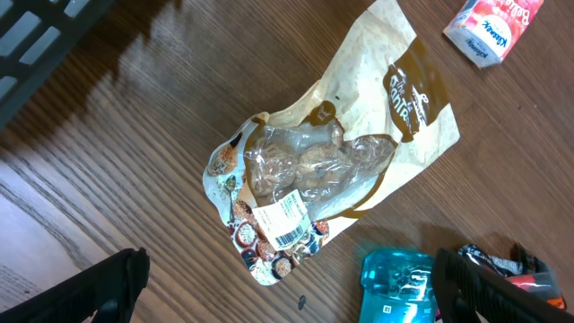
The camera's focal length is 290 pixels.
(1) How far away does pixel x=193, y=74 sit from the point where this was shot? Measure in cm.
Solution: ~22.8cm.
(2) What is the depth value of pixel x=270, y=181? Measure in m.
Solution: ~0.208m.
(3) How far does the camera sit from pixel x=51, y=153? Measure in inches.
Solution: ~8.3in.
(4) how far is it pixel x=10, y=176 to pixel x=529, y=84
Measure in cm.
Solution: ~46.8cm.
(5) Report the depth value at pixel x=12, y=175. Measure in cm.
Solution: ~20.8cm.
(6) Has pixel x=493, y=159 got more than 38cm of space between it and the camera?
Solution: No.
